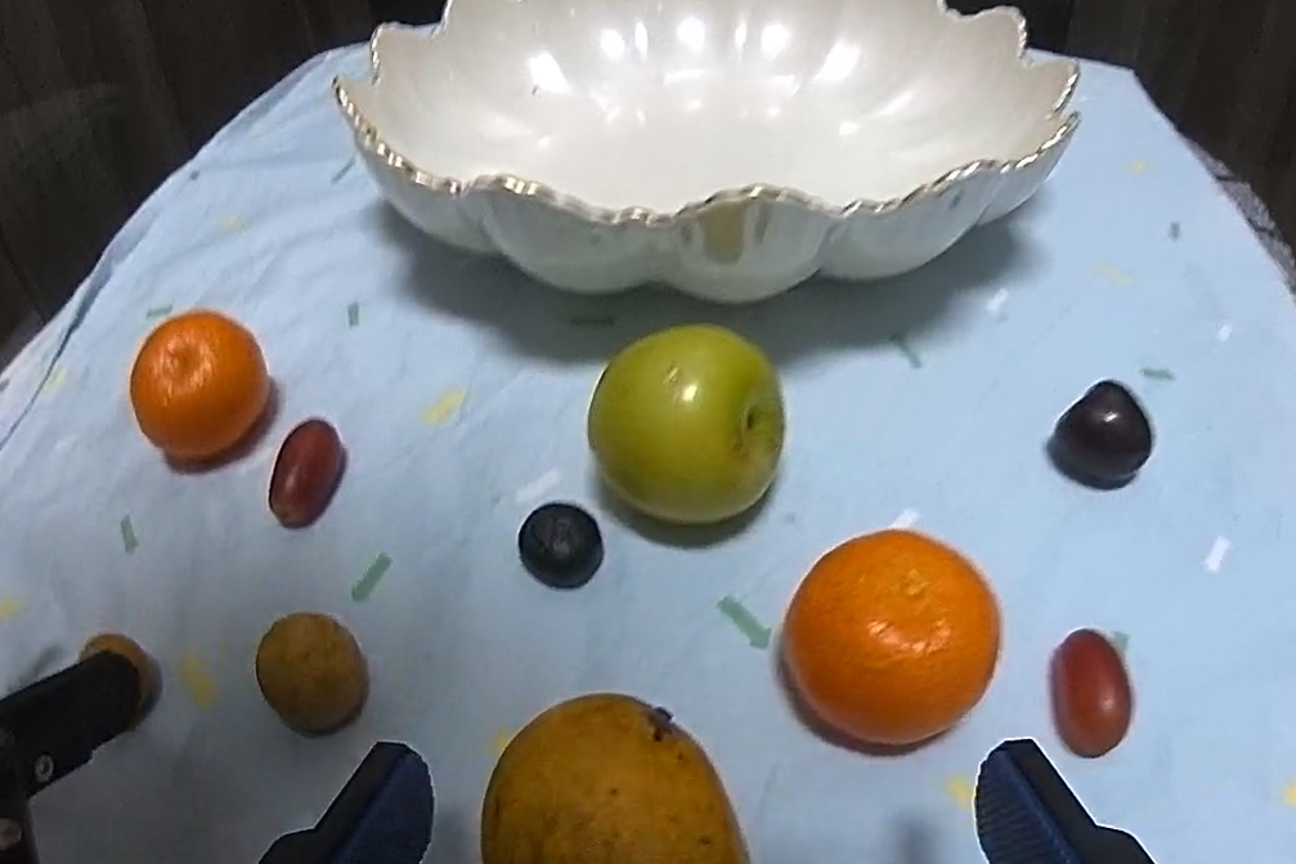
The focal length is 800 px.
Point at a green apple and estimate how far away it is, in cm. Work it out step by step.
Location: (687, 408)
Edges: (685, 326), (685, 523)
Apparent size = 523 - 326 = 197 px
True size ~ 4.6 cm
Distance = focal length * true size / apparent size = 800 * 4.6 / 197 = 18.7 cm
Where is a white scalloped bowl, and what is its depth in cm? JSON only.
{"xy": [723, 129], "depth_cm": 32.3}
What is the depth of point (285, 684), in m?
0.15
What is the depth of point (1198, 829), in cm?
14.7
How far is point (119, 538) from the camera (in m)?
0.20
